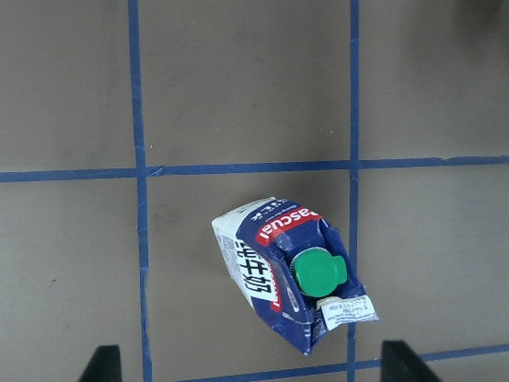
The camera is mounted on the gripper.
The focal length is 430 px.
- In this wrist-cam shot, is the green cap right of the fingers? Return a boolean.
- true
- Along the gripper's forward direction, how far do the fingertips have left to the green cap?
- 12.9 centimetres along the approach axis.
